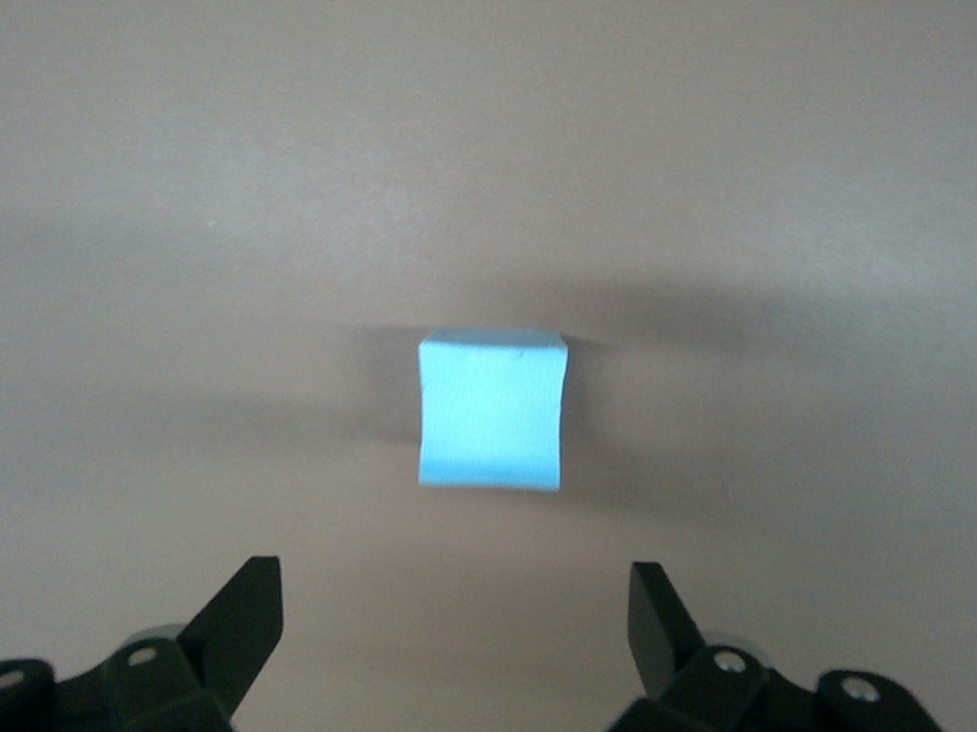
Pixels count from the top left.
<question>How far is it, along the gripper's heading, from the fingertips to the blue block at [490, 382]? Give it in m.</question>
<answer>Around 0.072 m forward.</answer>
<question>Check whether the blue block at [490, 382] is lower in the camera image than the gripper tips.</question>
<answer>No.</answer>
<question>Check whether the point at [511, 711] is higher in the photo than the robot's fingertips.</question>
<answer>No.</answer>
